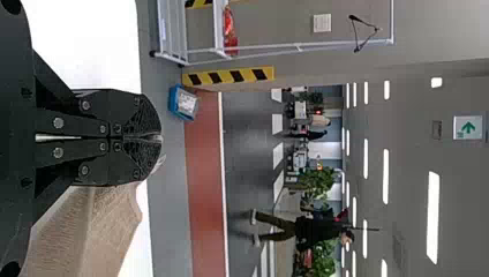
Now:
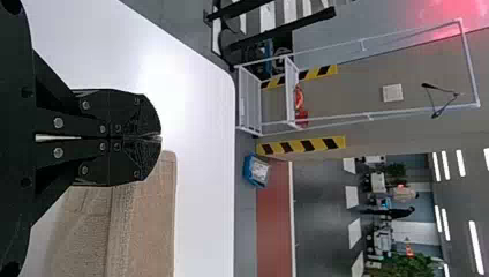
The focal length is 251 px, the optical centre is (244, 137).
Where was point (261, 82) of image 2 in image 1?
[185, 0]
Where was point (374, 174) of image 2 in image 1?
[297, 102]
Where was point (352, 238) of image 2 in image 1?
[275, 159]
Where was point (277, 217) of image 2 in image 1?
[207, 148]
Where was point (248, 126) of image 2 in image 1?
[172, 53]
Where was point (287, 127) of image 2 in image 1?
[216, 56]
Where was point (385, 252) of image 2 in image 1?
[301, 168]
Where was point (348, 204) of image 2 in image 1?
[274, 131]
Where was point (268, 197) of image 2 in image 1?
[197, 130]
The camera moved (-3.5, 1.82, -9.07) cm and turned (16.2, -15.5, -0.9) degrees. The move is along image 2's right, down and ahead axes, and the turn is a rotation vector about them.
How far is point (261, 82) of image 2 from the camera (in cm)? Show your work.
In image 1: (185, 0)
Lens distortion: small
Without the rotation = (185, 0) rotated by (-16.2, 15.5, 0.9) degrees = (258, 84)
Shift in x = 258 - 261 = -3 px, too small to triangulate
Depth: about 241.4 cm
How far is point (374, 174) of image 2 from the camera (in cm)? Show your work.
In image 1: (297, 102)
Lens distortion: small
Without the rotation = (297, 102) rotated by (-16.2, 15.5, 0.9) degrees = (375, 175)
Shift in x = 375 - 374 = 1 px, too small to triangulate
Depth: about 969.7 cm
